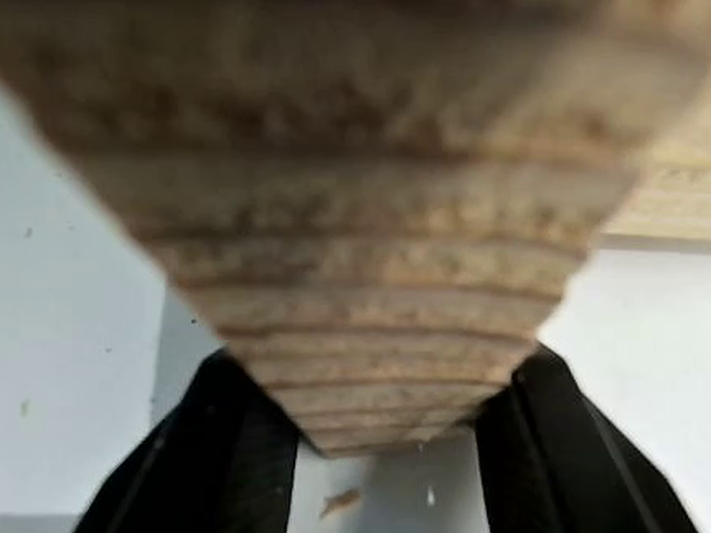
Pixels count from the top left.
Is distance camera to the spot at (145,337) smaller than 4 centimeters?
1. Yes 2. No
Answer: 2.
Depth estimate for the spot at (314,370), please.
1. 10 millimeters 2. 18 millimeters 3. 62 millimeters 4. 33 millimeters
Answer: 3.
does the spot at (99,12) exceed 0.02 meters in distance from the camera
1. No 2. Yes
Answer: 2.
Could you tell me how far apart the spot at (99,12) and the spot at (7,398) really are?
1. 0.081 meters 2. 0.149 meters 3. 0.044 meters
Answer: 1.
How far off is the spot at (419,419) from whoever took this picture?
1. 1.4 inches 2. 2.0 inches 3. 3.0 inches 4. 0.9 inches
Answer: 3.
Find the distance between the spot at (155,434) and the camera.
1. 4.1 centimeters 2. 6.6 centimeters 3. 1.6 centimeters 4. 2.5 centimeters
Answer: 2.
